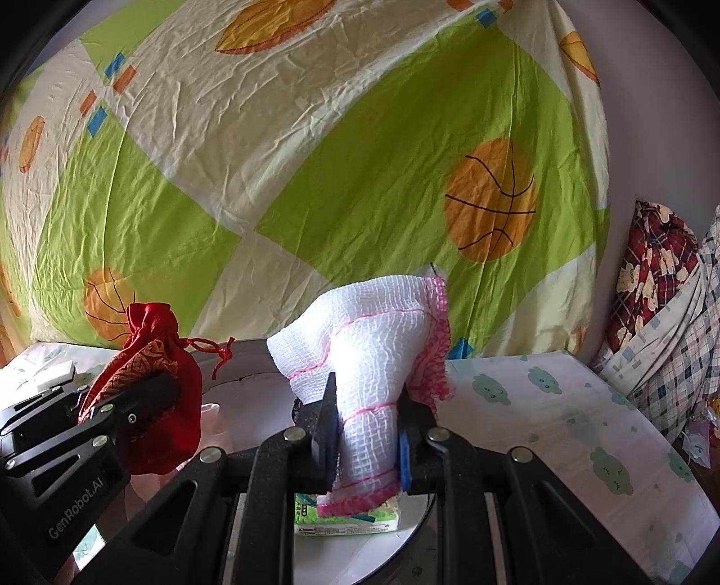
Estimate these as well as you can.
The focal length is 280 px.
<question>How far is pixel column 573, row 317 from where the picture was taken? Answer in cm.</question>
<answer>Somewhere near 32.5cm.</answer>
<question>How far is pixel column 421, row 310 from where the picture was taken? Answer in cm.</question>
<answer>Somewhere near 12.2cm.</answer>
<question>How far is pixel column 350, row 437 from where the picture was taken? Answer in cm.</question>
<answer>Somewhere near 8.0cm.</answer>
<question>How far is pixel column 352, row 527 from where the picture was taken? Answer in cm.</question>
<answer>Somewhere near 13.0cm.</answer>
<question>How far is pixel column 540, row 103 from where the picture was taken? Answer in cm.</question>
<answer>Somewhere near 24.0cm.</answer>
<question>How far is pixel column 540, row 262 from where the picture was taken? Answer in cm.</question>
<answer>Somewhere near 32.6cm.</answer>
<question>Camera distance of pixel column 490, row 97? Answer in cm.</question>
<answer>Roughly 24.7cm.</answer>
